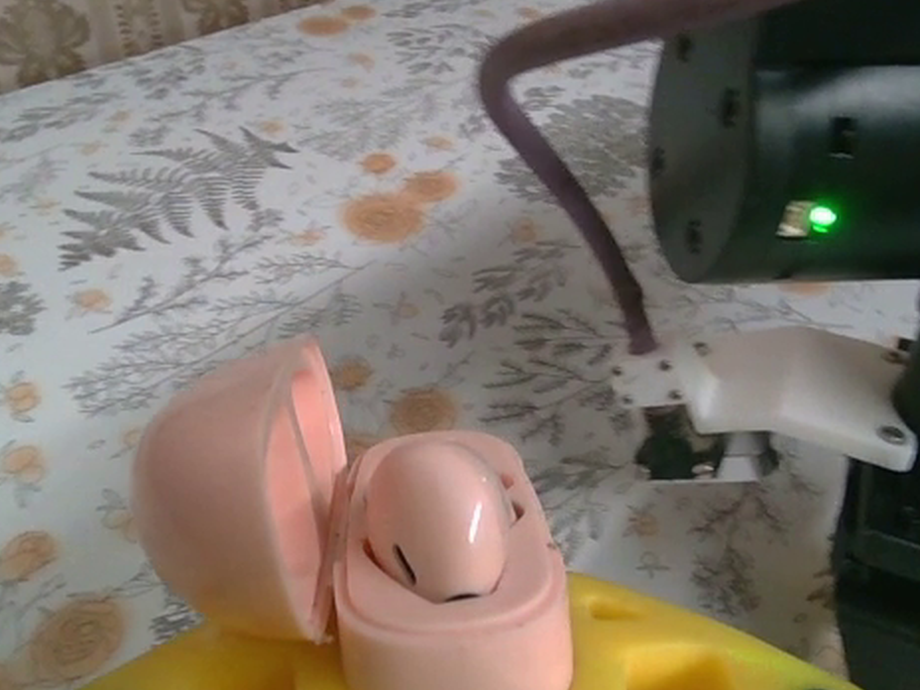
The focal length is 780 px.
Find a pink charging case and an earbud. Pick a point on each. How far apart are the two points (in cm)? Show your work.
Pink charging case: pixel (250, 520), depth ≈ 5.8 cm
Earbud: pixel (441, 514), depth ≈ 6.3 cm
Gap in the image plane ≈ 1.4 cm
Depth gap = 6.3 − 5.8 = 0.5 cm
Total distance = √(gap in the image plane² + depth gap²) = √(1.4² + 0.5²) = 1.5 cm
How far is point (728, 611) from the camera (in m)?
0.264
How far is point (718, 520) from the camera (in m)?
0.291
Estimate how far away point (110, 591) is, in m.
0.258
